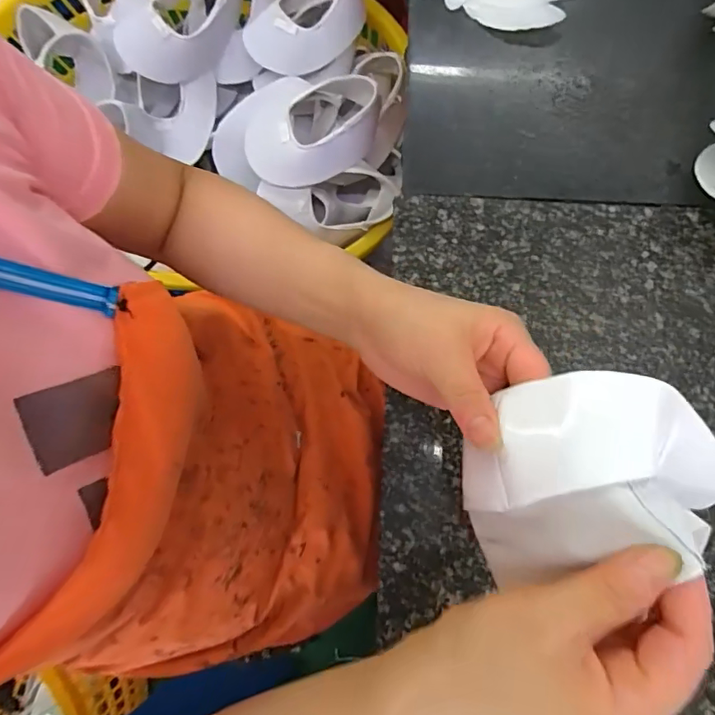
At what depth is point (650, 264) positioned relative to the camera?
36.6 centimetres

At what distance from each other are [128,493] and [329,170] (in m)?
0.459

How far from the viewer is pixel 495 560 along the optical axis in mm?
255

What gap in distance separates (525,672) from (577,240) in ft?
1.004

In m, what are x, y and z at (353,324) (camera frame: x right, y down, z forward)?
(0.000, -0.020, 0.296)

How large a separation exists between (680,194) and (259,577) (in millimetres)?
483

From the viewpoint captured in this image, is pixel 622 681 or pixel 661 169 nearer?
pixel 622 681

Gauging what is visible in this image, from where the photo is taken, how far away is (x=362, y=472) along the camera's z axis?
1.638ft

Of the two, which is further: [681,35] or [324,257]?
[681,35]

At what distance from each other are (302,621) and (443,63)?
0.519 m

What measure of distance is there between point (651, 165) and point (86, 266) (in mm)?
408

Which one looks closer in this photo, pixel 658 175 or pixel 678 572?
pixel 678 572

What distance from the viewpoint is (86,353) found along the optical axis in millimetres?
266

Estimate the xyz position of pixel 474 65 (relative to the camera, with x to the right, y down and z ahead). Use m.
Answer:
(0.105, -0.261, 0.425)

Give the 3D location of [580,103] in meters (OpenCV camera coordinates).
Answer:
(0.193, -0.221, 0.400)

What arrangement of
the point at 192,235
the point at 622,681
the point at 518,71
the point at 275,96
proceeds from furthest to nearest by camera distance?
the point at 275,96, the point at 518,71, the point at 192,235, the point at 622,681

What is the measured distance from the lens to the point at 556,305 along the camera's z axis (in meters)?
0.371

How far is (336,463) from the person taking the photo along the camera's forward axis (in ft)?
1.578

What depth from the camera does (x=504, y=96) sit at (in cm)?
41.3

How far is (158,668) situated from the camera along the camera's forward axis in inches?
19.08

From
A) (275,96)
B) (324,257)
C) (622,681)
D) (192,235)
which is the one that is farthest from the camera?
(275,96)

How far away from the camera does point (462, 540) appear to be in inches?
13.83

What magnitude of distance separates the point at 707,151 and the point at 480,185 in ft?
0.606
